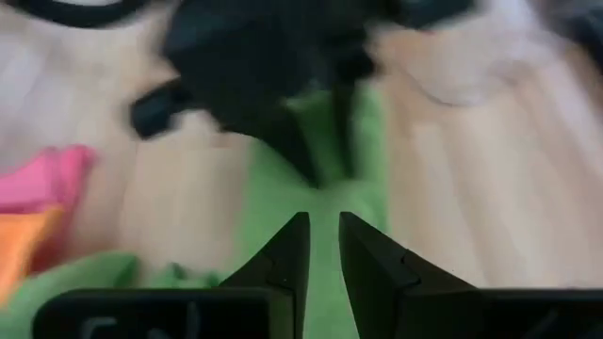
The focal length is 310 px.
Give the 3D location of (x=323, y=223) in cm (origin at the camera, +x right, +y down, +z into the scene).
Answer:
(1.6, 3.6, 21.1)

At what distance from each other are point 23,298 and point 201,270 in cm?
9.1

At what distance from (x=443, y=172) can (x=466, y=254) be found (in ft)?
0.20

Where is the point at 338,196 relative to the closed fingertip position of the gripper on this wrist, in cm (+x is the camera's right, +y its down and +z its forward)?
(1.7, 0.0, 11.0)

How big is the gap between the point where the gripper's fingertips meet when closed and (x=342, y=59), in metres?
0.09

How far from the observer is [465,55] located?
27.1 centimetres

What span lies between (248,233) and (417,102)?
0.17 meters

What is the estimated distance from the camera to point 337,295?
189 millimetres

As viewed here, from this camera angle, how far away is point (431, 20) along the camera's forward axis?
128 mm

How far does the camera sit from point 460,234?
20.1cm

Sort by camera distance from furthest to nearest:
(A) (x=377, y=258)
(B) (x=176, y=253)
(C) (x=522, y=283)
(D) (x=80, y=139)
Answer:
(D) (x=80, y=139)
(B) (x=176, y=253)
(C) (x=522, y=283)
(A) (x=377, y=258)

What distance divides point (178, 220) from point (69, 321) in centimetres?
20.4

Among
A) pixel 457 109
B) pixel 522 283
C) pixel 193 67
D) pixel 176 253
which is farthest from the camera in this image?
pixel 457 109

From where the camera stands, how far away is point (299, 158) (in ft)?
0.61

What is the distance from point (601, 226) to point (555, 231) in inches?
1.09

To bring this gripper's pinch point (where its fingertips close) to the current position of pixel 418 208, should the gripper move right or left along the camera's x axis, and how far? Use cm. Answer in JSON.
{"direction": "right", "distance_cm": 7.2}

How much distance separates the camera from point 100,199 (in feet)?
0.80

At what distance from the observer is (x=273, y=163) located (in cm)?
23.7

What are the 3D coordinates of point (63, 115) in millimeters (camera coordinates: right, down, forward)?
(-227, -54, 292)

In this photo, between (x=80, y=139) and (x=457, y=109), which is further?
(x=80, y=139)

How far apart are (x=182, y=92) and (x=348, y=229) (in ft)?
0.38

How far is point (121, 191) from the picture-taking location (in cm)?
24.4

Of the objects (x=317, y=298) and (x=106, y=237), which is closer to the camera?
(x=317, y=298)

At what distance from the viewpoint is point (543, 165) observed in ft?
0.71

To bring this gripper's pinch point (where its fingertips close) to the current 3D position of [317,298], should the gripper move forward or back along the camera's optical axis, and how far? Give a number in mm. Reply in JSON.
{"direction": "forward", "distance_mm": 80}

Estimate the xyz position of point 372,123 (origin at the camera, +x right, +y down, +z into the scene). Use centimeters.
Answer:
(5.9, -3.8, 24.8)

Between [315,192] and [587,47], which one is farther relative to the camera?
[587,47]
